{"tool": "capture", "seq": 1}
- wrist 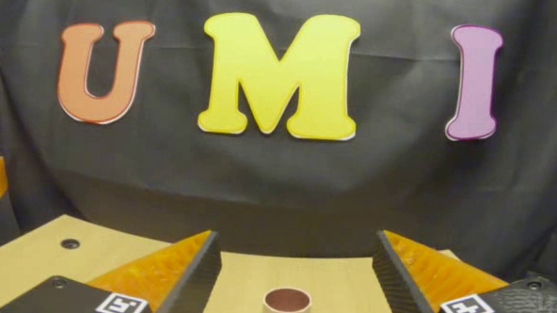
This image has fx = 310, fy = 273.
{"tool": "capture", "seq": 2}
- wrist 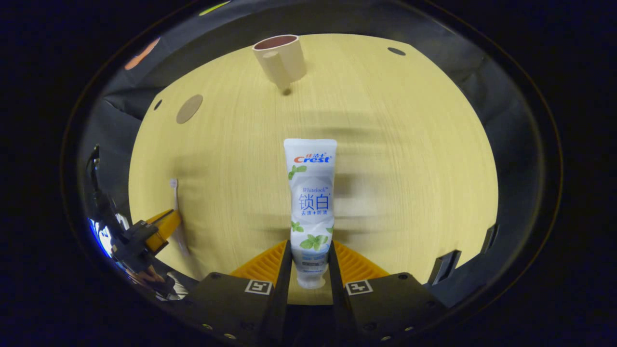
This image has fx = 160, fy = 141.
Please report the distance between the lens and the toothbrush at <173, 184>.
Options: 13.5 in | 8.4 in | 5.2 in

8.4 in

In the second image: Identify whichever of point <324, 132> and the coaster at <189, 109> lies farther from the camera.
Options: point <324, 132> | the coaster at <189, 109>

the coaster at <189, 109>

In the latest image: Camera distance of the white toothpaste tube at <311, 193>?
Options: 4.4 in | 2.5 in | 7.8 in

4.4 in

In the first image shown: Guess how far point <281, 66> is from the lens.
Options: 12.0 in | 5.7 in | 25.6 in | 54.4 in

25.6 in

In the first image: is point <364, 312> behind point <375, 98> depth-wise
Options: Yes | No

No

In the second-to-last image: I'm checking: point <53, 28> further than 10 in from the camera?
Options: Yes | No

Yes

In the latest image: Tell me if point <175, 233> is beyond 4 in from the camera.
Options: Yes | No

Yes

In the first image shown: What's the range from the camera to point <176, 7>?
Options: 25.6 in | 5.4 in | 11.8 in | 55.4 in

25.6 in

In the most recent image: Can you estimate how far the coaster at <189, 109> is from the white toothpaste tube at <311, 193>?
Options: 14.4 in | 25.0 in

14.4 in

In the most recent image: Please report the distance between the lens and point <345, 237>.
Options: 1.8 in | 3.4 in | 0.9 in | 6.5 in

6.5 in

